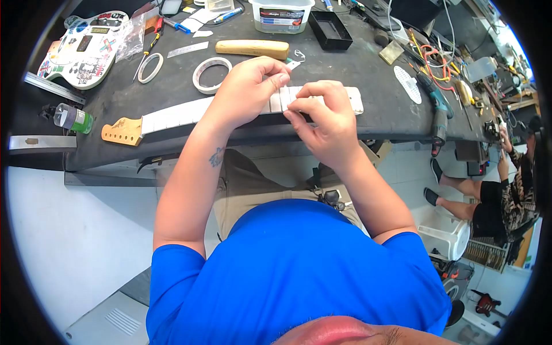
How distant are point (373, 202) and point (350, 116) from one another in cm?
16.7

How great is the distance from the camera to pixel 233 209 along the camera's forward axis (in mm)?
533

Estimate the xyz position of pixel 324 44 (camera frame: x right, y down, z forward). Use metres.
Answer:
(0.113, -0.313, 0.343)

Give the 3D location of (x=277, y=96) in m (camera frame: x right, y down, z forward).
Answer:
(-0.003, -0.141, 0.312)

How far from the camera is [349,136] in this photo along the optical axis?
0.229 meters

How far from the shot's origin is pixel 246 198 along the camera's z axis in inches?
20.86

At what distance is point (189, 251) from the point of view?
250 millimetres

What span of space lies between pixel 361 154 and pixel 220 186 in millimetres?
437

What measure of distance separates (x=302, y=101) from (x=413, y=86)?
1.400 feet

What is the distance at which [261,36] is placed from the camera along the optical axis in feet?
1.117

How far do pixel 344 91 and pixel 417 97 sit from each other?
1.148 ft

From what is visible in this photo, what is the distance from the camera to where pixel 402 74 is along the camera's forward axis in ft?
1.181

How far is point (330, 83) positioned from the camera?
21.1 centimetres

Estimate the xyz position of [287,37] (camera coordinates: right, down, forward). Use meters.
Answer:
(0.022, -0.326, 0.338)

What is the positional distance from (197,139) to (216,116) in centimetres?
4.3

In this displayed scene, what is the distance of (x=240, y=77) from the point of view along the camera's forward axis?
20.1cm

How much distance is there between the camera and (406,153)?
3.777 feet
